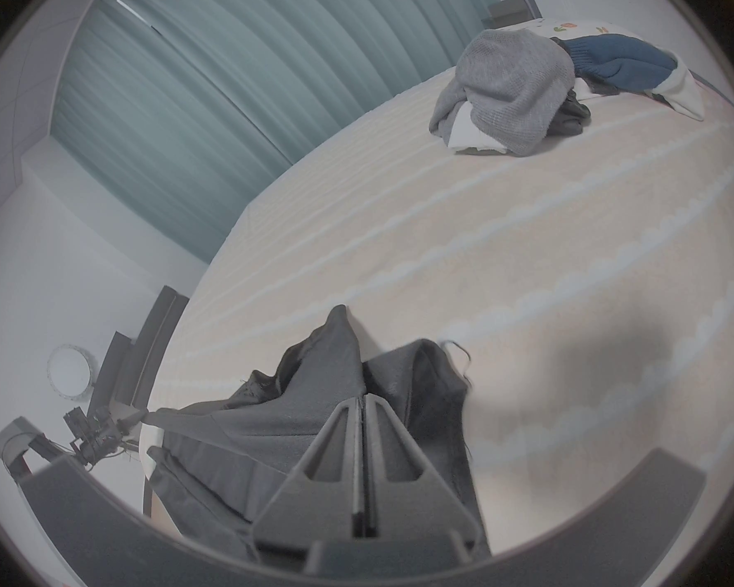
depth to the spot at pixel (431, 158): 27.8 cm
more distant of the spot at pixel (175, 314) / the spot at pixel (490, 186): The spot at pixel (175, 314)
the spot at pixel (529, 325)–the spot at pixel (431, 158) distance: 27.3 cm
the spot at pixel (490, 186) to the spot at pixel (298, 173) dist: 84.4 cm
closer: the spot at pixel (298, 173) or the spot at pixel (220, 276): The spot at pixel (220, 276)
straight-line distance the spot at pixel (164, 292) to the spot at pixel (175, 314): 25.4 cm
farther of the spot at pixel (529, 325) and the spot at pixel (164, 292): The spot at pixel (164, 292)
